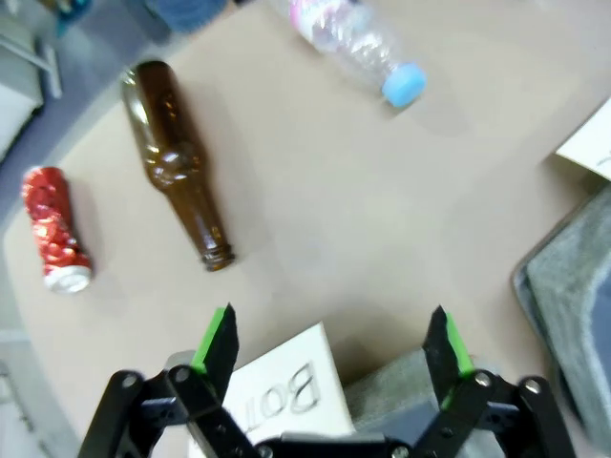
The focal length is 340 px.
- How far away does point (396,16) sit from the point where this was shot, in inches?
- Close to 10 in.
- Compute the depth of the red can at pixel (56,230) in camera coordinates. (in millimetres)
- Roughly 269 mm from the viewpoint.
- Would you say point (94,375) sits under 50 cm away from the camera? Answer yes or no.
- yes
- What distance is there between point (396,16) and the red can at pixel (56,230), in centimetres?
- They're about 38 cm apart.
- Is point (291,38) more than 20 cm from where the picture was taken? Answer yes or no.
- yes
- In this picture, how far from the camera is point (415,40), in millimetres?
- It's about 258 mm away.
